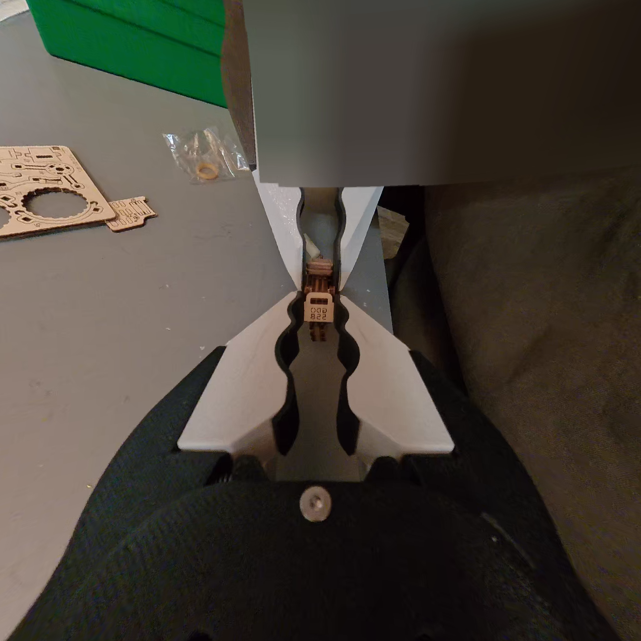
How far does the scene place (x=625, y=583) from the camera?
10.3cm

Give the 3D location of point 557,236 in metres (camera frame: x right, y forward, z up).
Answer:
(0.136, 0.155, 0.048)

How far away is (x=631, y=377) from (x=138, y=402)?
0.758 feet

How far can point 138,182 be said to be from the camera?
0.23 metres

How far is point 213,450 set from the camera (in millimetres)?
63

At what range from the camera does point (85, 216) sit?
7.31 inches

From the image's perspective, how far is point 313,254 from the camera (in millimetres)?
253

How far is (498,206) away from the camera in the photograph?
186mm

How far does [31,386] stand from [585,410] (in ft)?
0.86

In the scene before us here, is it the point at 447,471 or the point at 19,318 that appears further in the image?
the point at 19,318

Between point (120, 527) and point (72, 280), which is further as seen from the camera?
point (72, 280)

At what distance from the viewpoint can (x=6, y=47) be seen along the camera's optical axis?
10.17 inches

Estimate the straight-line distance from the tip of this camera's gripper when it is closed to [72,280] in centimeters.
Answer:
15.3

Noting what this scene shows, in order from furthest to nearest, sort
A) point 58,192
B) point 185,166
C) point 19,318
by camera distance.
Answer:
point 185,166
point 58,192
point 19,318

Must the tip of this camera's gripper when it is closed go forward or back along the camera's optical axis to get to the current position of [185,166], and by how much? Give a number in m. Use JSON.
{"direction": "forward", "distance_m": 0.106}

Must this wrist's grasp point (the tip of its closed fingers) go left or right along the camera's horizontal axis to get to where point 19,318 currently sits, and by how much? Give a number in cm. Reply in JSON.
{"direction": "left", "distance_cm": 16.2}

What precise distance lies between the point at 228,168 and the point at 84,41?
7.57 inches

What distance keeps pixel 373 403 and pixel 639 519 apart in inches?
4.83

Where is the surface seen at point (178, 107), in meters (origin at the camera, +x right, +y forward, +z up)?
(-0.165, 0.312, 0.247)

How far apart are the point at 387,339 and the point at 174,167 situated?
27.3 cm

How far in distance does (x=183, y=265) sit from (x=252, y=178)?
0.482ft

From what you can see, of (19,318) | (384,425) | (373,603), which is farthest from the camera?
(19,318)

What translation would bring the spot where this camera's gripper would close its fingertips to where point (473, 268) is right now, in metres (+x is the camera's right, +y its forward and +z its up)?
(0.108, 0.037, 0.022)

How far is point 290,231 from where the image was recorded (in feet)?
0.45

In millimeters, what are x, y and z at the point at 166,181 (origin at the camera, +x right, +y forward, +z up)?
(-138, 241, 125)

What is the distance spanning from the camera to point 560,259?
0.15 meters

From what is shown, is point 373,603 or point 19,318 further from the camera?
point 19,318
